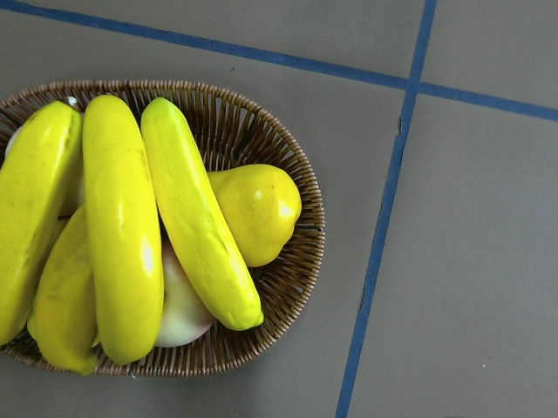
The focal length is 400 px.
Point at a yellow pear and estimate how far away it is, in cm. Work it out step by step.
Location: (258, 196)
Opposite edges: (246, 166), (280, 251)
Span in pixels = sqrt((280 - 246)^2 + (251 - 166)^2) = 92 px
Physical span ≈ 6.7 cm
Depth = focal length * physical span / span in pixels = 400 * 6.7 / 92 = 29.1 cm
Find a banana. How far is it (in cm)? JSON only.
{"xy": [200, 235], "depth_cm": 25.2}
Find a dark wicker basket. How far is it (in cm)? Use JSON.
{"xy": [237, 132], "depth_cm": 34.1}
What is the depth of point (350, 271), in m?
0.354
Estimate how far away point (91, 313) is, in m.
0.260
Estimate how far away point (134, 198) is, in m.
0.242
